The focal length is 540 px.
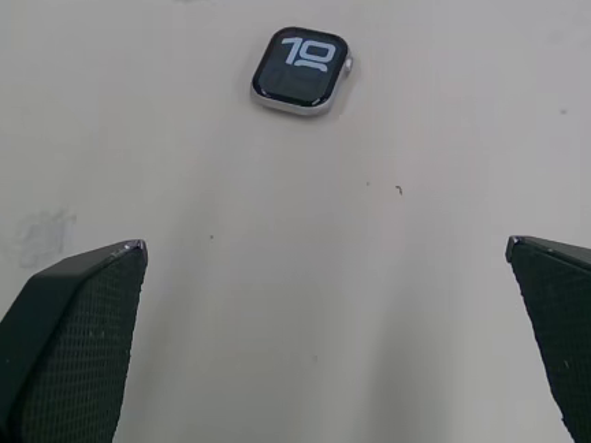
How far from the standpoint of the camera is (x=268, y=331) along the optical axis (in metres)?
0.189

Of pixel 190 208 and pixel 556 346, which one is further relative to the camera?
pixel 190 208

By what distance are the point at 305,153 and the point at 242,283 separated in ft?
0.193

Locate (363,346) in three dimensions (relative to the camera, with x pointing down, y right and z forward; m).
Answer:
(0.042, 0.023, 0.184)

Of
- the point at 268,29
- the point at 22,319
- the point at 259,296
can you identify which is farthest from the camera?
the point at 268,29

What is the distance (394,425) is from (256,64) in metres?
0.157

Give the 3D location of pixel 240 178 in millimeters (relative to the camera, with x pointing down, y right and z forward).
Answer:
(-17, -22, 216)

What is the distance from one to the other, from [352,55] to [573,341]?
0.177m

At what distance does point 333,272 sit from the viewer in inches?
7.73

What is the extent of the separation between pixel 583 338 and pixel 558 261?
1.3cm

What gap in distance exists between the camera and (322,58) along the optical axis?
226 mm

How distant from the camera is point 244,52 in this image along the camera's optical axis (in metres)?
0.242

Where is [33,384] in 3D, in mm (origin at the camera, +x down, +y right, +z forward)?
(18, -29, 59)

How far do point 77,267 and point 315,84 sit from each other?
6.26 inches

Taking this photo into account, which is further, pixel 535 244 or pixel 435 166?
pixel 435 166

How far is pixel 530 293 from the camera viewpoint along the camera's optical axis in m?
0.100

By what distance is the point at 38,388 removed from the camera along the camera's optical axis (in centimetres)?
6.0

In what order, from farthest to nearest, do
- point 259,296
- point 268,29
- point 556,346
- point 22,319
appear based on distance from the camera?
point 268,29 > point 259,296 > point 556,346 > point 22,319

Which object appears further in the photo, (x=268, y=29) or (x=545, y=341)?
(x=268, y=29)

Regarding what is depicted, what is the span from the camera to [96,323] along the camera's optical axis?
0.256 feet

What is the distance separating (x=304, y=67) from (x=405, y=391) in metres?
0.132

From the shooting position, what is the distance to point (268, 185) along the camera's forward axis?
0.214 metres

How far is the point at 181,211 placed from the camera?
21.2 centimetres
